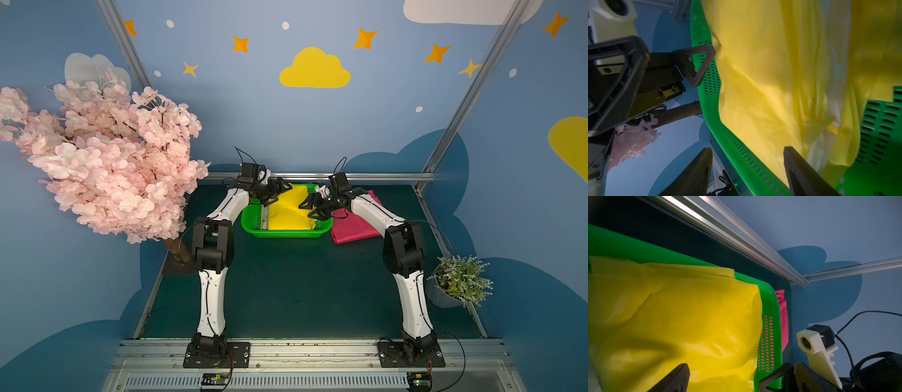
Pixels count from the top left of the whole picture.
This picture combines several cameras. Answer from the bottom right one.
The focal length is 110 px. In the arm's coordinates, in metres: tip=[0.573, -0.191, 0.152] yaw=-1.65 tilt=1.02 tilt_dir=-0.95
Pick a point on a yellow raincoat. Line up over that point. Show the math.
Yellow raincoat: at (689, 314)
Spot straight below the gripper: (706, 346)
Gap right in the picture ≈ -0.022 m
Gap up in the picture ≈ 0.036 m
Picture right, in the arm's axes = (cos(yaw), sin(yaw)) = (cos(-1.65), sin(-1.65)) = (-0.079, -0.997)
Picture up, in the arm's axes = (-sin(yaw), cos(yaw)) = (0.997, -0.079)
Move = gap right * picture right + gap up * picture up = -0.022 * (-0.079, -0.997) + 0.036 * (0.997, -0.079) = (0.038, 0.019) m
Target = tip + move = (0.573, -0.191) + (0.038, 0.019) = (0.611, -0.172) m
Length of the move = sqrt(0.038^2 + 0.019^2) = 0.042 m
Lined up before moving (within 0.02 m)? 0.042 >= 0.02, so no
